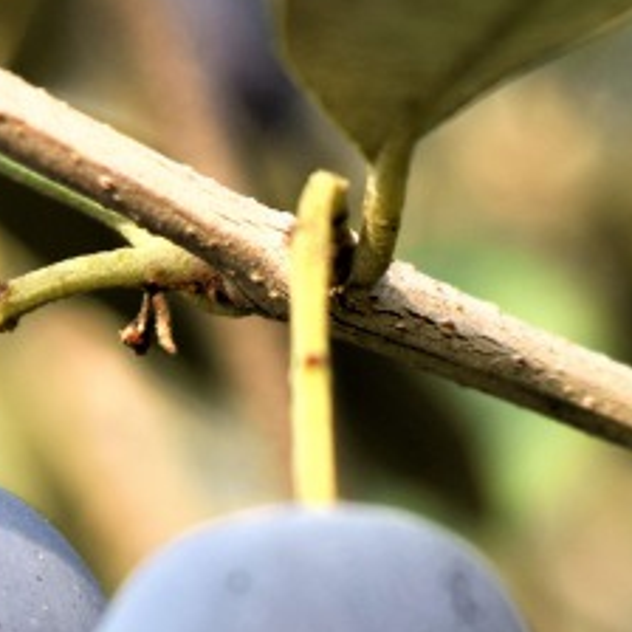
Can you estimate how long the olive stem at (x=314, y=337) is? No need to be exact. Around 1 cm.
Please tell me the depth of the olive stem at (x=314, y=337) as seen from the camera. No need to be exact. Around 13 cm.
